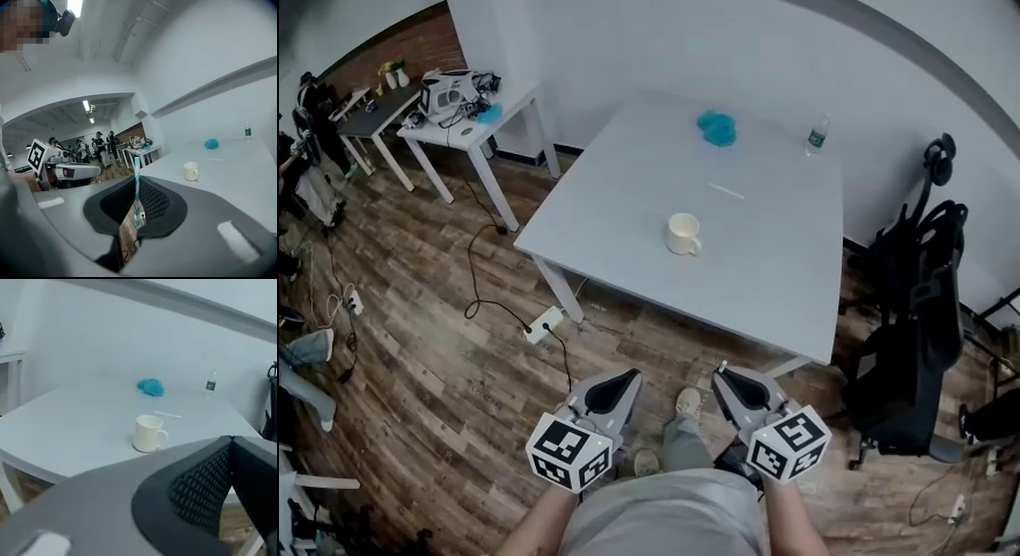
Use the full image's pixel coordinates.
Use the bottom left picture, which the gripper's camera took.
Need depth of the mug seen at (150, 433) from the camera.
559 mm
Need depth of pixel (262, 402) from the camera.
1399 mm
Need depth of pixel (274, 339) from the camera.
1108 mm
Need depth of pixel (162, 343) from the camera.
1325 mm
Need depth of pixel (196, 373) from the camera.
1376 mm
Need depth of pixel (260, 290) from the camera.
858 mm
